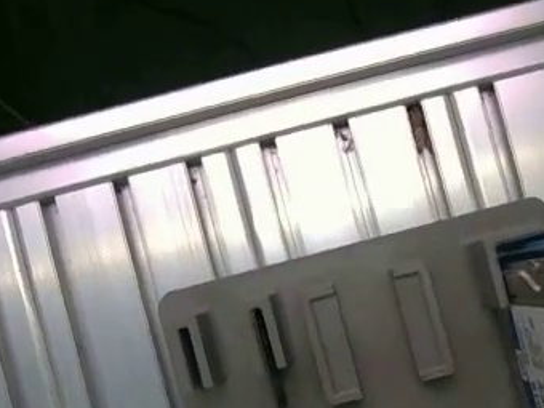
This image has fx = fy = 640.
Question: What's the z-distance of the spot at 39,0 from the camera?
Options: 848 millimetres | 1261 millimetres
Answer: 1261 millimetres

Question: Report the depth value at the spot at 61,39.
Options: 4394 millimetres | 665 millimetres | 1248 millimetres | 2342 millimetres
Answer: 1248 millimetres

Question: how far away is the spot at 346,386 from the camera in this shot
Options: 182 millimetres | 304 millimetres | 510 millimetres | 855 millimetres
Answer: 304 millimetres

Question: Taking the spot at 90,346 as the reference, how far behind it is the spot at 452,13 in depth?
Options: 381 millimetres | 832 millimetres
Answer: 832 millimetres

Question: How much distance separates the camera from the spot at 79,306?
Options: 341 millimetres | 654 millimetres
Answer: 341 millimetres

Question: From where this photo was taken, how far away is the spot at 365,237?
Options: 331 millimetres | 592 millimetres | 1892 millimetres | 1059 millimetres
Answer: 331 millimetres

